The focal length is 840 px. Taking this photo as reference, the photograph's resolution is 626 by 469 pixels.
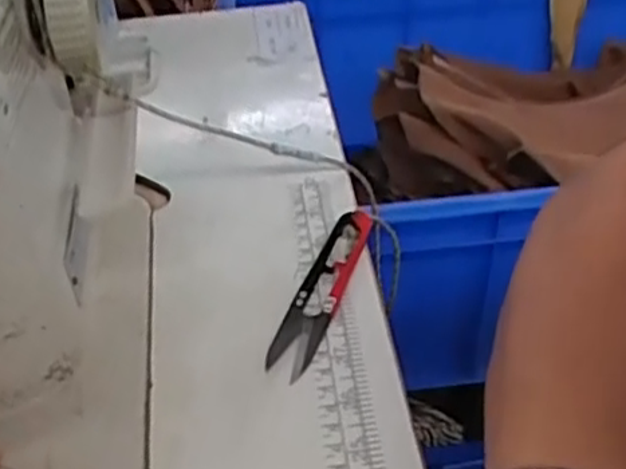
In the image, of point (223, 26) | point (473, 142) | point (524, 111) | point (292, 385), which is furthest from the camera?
point (524, 111)

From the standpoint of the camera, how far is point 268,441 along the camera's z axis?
0.35 metres

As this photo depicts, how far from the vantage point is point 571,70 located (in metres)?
0.88

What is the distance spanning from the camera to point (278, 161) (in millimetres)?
474

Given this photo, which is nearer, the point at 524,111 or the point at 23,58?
the point at 23,58

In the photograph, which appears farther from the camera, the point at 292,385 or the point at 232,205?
the point at 232,205

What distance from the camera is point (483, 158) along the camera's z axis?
0.67 meters

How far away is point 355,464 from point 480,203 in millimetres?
259

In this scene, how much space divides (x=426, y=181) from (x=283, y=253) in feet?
0.91

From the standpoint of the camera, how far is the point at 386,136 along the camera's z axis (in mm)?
703

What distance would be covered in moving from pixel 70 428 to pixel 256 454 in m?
0.08

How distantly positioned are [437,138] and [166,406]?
366mm

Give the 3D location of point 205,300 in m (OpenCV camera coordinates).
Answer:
(-0.054, 0.034, 0.426)

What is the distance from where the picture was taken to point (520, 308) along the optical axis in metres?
0.32

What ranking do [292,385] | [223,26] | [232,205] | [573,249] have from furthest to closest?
[223,26] > [232,205] > [292,385] > [573,249]

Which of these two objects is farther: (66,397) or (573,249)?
(66,397)

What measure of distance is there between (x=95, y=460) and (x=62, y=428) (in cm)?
2.5

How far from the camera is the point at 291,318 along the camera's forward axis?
15.77 inches

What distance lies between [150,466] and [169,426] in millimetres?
20

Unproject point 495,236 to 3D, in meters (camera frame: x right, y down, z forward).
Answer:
(0.125, 0.001, 0.581)

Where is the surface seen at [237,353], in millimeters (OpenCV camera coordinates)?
(-35, 56, 395)

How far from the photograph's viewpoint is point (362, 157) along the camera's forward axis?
84.0 cm

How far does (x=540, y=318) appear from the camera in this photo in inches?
12.58
